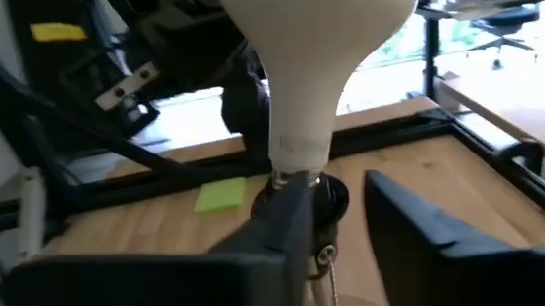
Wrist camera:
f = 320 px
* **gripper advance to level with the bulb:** 0.9cm
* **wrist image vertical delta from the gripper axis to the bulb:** 5.7cm up
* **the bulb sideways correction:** 0.8cm left
